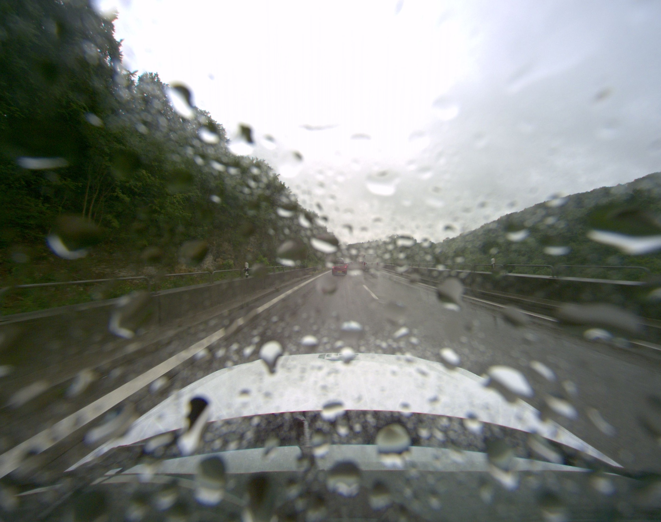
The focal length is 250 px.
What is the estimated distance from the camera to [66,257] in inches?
662

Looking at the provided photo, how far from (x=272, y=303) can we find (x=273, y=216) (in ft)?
111

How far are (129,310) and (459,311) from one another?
7.97 metres

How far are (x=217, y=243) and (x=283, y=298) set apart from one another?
19.7 meters

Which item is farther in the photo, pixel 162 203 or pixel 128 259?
pixel 162 203

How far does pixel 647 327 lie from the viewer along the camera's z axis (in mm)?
5000

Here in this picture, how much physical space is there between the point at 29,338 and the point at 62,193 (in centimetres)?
2950

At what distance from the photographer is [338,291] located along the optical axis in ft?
87.4

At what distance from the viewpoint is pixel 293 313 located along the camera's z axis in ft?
23.5

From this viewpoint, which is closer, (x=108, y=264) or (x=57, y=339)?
(x=57, y=339)

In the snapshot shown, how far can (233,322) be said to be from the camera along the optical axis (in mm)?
6288

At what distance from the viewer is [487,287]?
1145cm

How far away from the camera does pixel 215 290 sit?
7845 mm

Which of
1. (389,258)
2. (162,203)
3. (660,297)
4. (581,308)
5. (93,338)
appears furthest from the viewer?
(389,258)

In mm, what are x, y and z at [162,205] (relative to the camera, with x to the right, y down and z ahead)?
(-14951, -4643, 21391)

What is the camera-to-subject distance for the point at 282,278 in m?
16.9

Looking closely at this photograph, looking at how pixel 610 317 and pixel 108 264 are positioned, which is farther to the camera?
pixel 108 264

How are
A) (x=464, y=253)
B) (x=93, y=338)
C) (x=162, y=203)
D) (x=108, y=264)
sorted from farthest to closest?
(x=464, y=253), (x=162, y=203), (x=108, y=264), (x=93, y=338)

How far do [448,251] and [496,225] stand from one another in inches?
650

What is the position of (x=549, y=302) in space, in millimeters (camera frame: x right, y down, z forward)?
(6364, 1272, 7357)

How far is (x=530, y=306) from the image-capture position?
26.1 feet

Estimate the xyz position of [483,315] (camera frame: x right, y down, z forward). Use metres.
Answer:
(3.89, 1.46, 6.51)

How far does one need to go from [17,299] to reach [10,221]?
17.8 feet
